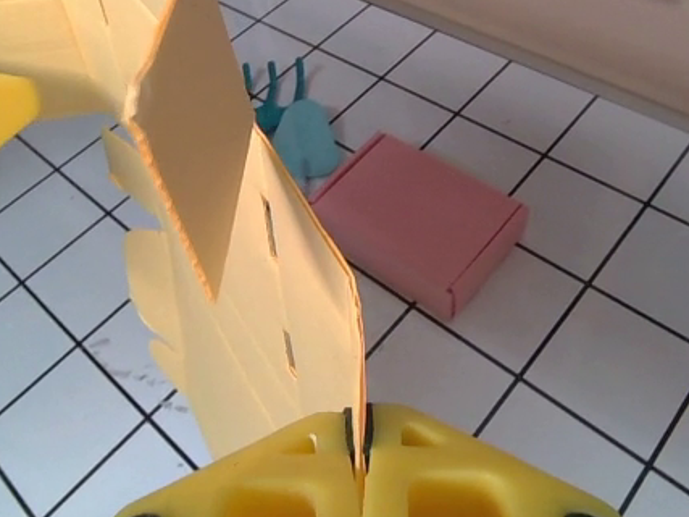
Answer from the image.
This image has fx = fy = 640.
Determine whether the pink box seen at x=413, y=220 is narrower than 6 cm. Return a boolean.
False
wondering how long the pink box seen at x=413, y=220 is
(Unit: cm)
15.8 cm
